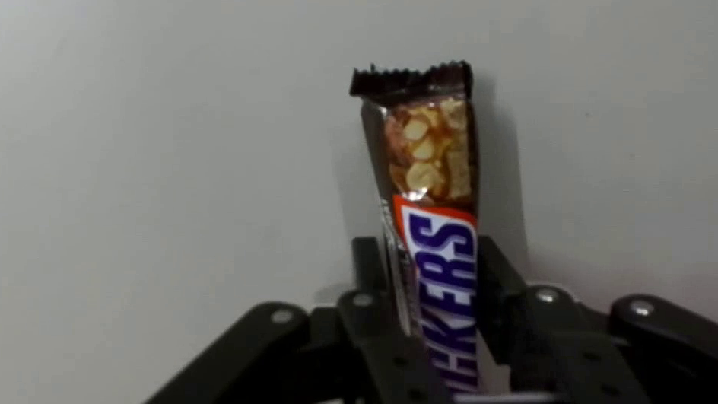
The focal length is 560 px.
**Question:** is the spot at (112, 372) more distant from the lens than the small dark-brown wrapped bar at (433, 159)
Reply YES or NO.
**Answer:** YES.

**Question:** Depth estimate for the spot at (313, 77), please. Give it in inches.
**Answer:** The depth is 6.5 in.

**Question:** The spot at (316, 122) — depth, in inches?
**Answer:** Roughly 6.7 in from the viewpoint.

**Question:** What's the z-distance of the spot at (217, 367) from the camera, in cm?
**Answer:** Maybe 10.1 cm.

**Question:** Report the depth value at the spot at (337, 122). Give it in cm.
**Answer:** Somewhere near 16.9 cm.

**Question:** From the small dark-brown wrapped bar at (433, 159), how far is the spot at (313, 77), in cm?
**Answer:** Approximately 4.8 cm.

